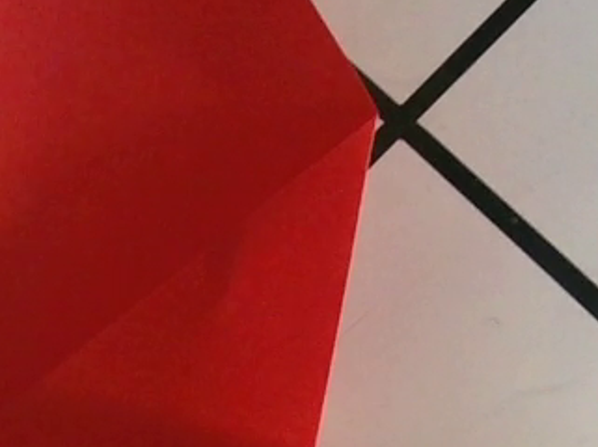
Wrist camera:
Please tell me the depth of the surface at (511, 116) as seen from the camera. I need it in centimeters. 12.5 cm
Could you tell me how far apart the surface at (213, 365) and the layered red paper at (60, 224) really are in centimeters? 4.0 cm
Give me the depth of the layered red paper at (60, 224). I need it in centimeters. 13.6 cm
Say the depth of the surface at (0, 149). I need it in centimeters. 14.1 cm
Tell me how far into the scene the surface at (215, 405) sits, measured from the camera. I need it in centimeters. 12.4 cm
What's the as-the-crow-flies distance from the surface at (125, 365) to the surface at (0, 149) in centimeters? 4.9 cm
